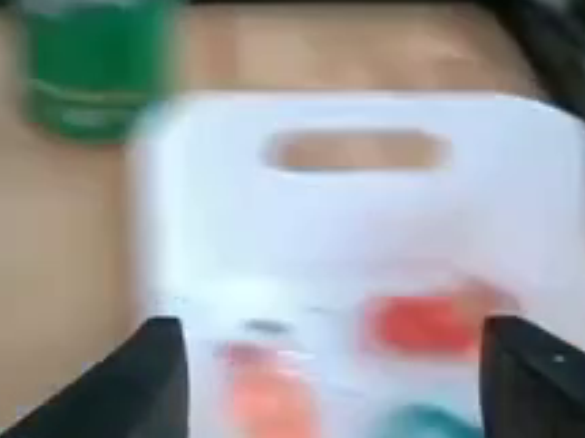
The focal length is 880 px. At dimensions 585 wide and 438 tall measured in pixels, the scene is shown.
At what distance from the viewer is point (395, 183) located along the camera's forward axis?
29.3 cm

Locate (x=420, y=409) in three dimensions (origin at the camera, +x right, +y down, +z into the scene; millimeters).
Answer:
(41, 61, 286)

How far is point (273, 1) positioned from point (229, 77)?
0.067m

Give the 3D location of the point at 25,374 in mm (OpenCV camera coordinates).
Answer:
(-86, 50, 285)

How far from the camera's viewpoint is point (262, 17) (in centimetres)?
44.0

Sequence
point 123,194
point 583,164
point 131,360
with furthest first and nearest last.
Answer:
1. point 123,194
2. point 583,164
3. point 131,360

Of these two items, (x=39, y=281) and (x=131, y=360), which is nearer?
(x=131, y=360)

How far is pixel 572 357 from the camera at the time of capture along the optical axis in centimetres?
9.3

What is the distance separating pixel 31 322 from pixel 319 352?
0.098 metres

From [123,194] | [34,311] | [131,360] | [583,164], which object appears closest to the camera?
[131,360]

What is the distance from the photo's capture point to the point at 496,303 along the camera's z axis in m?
0.309

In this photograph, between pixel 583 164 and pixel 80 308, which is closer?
pixel 583 164

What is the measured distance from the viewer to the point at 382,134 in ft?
0.945

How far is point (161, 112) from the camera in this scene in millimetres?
360

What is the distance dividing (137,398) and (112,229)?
0.257 m

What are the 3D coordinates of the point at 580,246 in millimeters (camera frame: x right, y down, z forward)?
(89, 8, 276)

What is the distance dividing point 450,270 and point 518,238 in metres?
0.028

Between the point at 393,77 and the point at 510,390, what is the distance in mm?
332

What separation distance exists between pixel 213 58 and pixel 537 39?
0.157 m

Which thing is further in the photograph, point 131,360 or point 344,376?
point 344,376

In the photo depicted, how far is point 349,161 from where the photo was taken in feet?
0.961

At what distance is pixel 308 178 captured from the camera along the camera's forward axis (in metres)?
0.284

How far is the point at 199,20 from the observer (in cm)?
43.2
